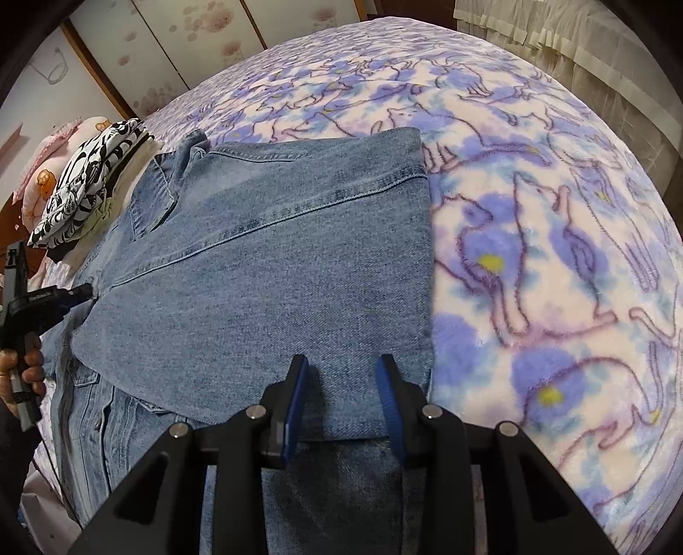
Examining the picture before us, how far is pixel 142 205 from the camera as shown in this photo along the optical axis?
27.8 cm

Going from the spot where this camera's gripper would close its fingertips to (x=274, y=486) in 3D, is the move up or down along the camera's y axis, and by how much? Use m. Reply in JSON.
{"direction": "down", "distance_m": 0.062}

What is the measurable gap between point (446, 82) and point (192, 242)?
32.8 centimetres

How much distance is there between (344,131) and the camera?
21.3 cm

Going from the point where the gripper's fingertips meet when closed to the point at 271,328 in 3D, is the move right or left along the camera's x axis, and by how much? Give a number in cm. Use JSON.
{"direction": "left", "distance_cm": 4.1}

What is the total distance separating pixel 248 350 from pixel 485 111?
275 mm

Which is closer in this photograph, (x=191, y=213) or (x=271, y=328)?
(x=271, y=328)

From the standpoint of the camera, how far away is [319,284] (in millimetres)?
144

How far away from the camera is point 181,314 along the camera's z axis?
172 millimetres

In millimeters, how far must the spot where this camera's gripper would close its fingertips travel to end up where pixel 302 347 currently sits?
24

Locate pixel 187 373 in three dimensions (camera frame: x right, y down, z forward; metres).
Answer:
(-0.103, 0.052, 0.147)

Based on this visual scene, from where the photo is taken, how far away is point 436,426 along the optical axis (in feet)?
0.23

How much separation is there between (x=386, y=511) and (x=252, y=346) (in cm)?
11.4

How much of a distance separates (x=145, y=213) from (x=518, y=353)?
415 mm

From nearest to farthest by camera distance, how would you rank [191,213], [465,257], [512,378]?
[512,378]
[465,257]
[191,213]

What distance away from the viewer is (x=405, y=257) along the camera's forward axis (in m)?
0.13

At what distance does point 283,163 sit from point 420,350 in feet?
0.64

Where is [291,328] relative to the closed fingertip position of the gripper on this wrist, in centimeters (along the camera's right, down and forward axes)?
(-2.9, -1.8, 1.0)

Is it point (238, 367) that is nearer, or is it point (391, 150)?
point (238, 367)

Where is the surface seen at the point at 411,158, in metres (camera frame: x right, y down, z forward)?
(0.047, -0.091, 0.155)

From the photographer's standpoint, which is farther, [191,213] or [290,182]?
[191,213]

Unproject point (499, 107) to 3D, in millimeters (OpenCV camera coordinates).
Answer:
(157, -187, 177)

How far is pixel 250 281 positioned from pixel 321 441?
0.11m

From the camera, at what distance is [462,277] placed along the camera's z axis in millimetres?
131

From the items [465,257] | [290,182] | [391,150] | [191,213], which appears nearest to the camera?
[465,257]

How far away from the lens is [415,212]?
0.464ft

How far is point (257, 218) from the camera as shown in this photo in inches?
7.35
